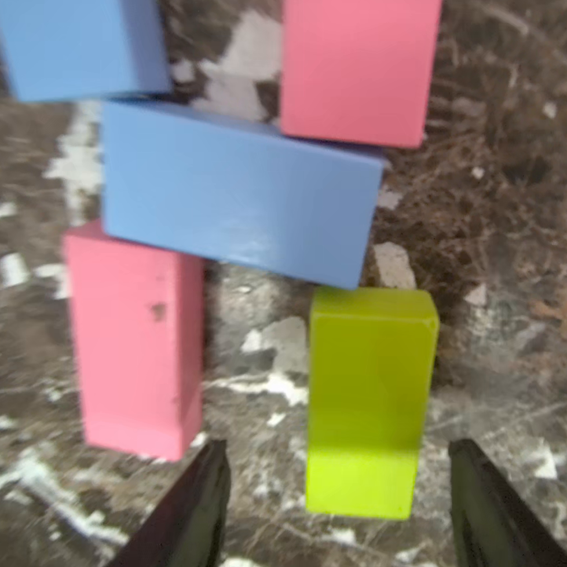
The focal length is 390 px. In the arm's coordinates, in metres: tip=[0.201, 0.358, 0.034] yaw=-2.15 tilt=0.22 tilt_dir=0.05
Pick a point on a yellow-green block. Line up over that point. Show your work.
Yellow-green block: pixel (366, 403)
Where the gripper would land: (342, 441)
Gap right in the image ≈ 0.005 m
Gap up in the image ≈ 0.012 m
Image right, in the arm's axes = (cos(yaw), sin(yaw)) = (cos(-2.15), sin(-2.15)) = (-0.547, -0.837)
Image up, in the arm's axes = (-sin(yaw), cos(yaw)) = (0.837, -0.547)
Move = gap right × image right + gap up × image up = 0.005 × (-0.547, -0.837) + 0.012 × (0.837, -0.547) = (0.007, -0.011) m
Goal = tip + move = (0.201, 0.358) + (0.007, -0.011) = (0.208, 0.347) m
Length of the move = √(0.007² + (-0.011)²) = 0.013 m
Lined up before the move (within 0.02 m)? 0.013 < 0.02, so yes
